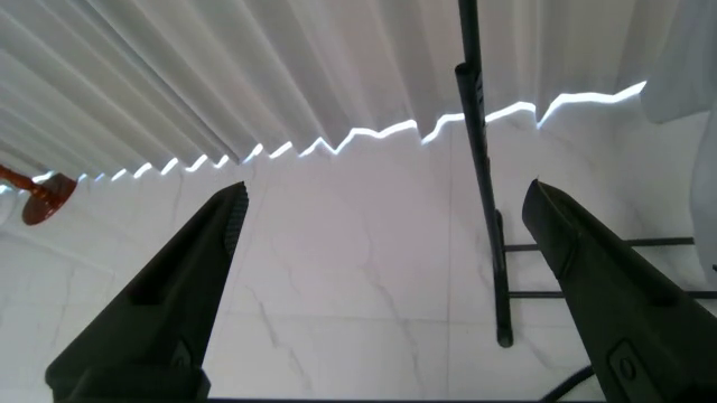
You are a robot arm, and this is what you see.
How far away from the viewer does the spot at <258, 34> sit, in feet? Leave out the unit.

3.9

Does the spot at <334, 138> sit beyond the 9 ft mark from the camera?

nope

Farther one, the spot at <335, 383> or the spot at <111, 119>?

spot at <111, 119>

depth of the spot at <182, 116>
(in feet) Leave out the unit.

5.2

